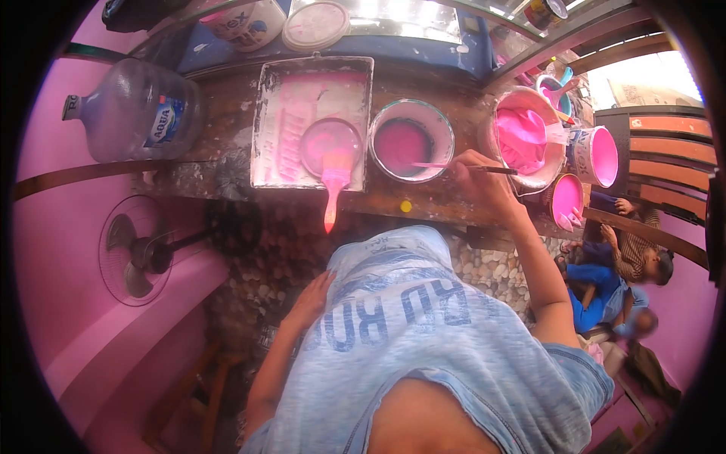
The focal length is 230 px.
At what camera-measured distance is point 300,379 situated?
0.182m

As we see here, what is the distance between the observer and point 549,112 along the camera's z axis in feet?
1.286

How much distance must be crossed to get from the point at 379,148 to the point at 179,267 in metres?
1.082

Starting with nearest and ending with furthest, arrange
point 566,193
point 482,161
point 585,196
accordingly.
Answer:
1. point 482,161
2. point 566,193
3. point 585,196

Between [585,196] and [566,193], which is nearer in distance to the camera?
[566,193]

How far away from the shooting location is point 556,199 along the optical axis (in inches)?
19.13

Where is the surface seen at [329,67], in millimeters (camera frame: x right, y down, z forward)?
(-102, -405, 480)

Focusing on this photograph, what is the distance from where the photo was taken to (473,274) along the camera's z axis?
1447mm

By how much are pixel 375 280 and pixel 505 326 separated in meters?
0.196

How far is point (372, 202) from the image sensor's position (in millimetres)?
596

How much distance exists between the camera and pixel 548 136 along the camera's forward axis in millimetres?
391

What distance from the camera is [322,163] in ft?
1.754

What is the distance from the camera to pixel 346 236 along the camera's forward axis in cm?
143.9

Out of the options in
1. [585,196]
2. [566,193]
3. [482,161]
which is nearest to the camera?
[482,161]

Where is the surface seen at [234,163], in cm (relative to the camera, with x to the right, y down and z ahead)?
(-35.9, -17.3, 52.6)

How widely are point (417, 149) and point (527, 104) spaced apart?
1.079 feet

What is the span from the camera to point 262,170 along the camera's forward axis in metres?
0.534

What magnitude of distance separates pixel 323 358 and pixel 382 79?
59.7cm

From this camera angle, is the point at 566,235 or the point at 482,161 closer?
the point at 482,161

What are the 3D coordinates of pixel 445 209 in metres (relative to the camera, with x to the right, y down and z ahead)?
(0.204, -0.051, 0.605)

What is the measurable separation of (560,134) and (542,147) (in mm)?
84

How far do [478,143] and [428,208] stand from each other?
0.229 m
